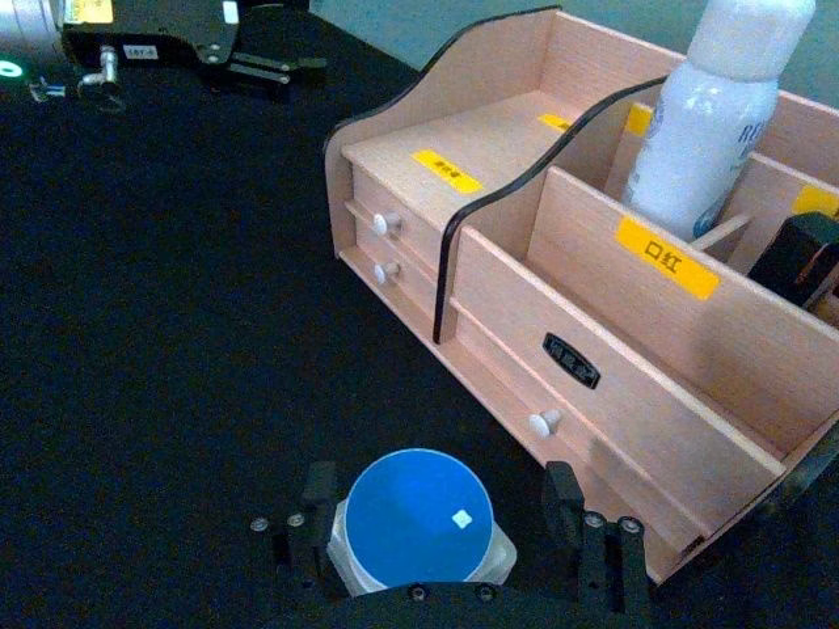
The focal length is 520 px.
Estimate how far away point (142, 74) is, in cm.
56.5
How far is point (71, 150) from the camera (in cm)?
44.7
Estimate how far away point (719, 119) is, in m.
0.203
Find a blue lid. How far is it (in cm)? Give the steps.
Position in the image: (417, 505)
Edge pixels: (346, 522), (491, 511)
Size in the image = √((491 − 346)² + (522 − 511)²) = 145 px
True size ≈ 5.2 cm
Depth = focal length × true size / size in the image = 520 × 5.2 / 145 = 18.6 cm
